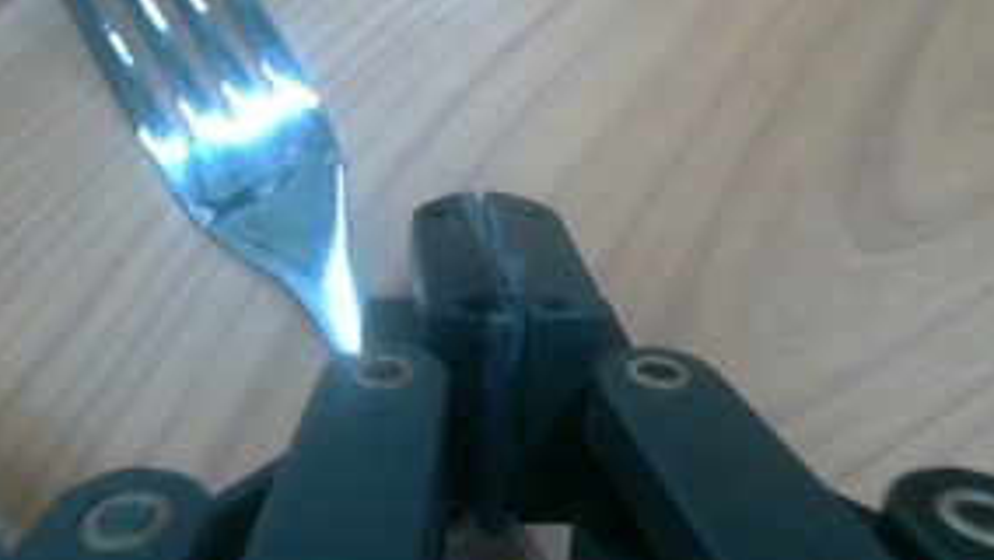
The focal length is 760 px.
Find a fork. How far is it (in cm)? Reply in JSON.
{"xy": [215, 106], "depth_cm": 10.8}
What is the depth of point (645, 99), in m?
0.12
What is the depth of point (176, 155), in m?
0.11
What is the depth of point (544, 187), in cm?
11.3
